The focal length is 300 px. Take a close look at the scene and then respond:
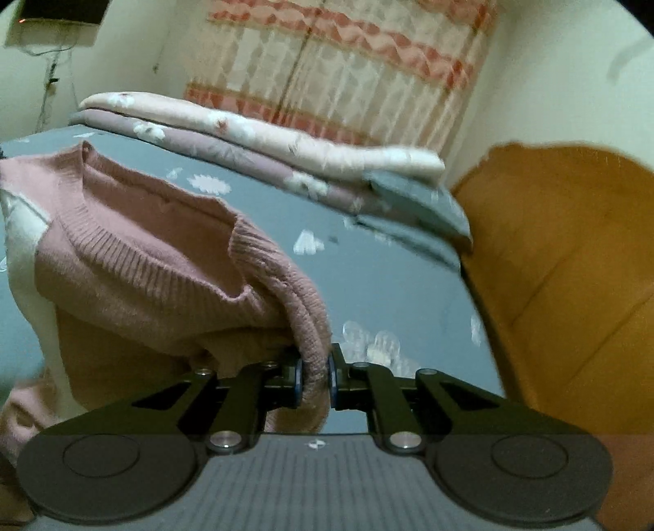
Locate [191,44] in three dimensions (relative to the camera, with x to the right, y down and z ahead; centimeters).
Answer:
(-118.2, -223.6, 205.7)

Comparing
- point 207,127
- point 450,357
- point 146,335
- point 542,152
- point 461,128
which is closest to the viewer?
point 146,335

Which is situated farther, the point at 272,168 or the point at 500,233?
the point at 272,168

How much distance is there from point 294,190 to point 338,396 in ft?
3.51

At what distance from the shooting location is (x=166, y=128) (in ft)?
3.58

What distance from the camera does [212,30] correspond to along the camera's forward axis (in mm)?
1967

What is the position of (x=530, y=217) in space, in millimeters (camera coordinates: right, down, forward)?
(657, -195, 757)

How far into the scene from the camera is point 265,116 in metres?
2.30

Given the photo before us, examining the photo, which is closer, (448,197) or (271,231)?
(271,231)

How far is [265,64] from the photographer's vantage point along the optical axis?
6.849ft

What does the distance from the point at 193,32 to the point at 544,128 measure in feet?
9.59

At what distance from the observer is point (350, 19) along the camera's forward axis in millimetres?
1776

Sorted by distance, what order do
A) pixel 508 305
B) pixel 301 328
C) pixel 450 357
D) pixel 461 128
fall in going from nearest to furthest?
pixel 301 328 < pixel 450 357 < pixel 508 305 < pixel 461 128

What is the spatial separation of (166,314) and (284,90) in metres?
2.59

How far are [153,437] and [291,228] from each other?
0.80 m

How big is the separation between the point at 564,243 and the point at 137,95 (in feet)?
5.92

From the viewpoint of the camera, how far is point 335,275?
27.61 inches

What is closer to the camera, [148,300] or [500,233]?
[148,300]

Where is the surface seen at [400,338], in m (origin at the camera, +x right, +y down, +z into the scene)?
(0.169, 0.114, 0.589)

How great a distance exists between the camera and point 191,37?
6.604ft

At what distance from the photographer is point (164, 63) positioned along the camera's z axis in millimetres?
2026

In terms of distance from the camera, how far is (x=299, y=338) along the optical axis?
0.12m

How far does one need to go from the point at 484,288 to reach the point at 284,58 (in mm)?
2348
